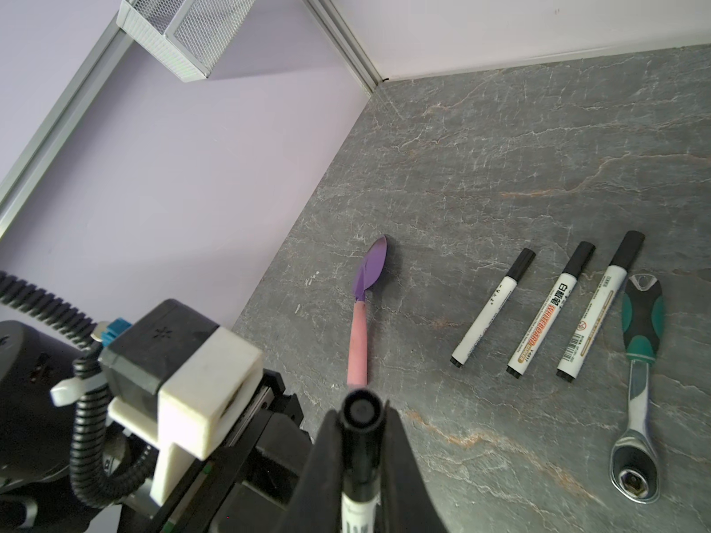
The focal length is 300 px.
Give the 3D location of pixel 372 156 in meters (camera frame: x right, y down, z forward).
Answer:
(0.033, -0.197, 0.568)

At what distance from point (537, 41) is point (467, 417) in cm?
46.3

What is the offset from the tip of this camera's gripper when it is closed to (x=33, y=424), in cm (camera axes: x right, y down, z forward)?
(-14.2, 1.6, 3.6)

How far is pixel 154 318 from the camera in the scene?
115 mm

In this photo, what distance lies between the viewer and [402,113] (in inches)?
22.11

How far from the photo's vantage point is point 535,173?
0.35 meters

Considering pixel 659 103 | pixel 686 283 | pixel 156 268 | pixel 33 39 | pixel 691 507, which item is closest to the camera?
pixel 691 507

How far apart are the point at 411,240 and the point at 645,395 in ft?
0.90

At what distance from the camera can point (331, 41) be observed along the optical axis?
60.4 centimetres

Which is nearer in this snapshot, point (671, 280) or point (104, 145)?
point (671, 280)

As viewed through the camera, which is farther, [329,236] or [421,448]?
[329,236]

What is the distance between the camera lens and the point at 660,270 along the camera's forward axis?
0.25m

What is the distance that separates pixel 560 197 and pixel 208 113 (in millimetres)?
556

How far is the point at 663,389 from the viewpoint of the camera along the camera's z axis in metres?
0.22

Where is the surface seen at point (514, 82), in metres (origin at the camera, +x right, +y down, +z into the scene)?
(0.227, -0.244, 0.419)

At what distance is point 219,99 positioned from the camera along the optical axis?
0.53 metres

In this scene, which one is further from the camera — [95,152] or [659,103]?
[95,152]

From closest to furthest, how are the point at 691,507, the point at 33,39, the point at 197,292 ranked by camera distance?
1. the point at 691,507
2. the point at 33,39
3. the point at 197,292

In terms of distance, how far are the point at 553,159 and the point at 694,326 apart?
0.20 meters

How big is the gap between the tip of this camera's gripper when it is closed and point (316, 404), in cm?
35.3

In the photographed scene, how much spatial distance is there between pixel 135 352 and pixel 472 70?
591 mm

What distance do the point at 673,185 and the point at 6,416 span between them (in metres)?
0.47

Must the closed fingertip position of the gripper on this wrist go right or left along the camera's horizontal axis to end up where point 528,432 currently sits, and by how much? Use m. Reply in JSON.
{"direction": "right", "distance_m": 0.150}

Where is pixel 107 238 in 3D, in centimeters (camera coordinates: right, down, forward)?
(-41.7, -4.5, 50.1)

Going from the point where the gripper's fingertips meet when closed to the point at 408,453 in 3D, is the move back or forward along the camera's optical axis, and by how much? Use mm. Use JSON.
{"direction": "back", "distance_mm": 18}

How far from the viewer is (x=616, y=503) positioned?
0.22m

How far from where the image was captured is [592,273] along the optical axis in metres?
0.28
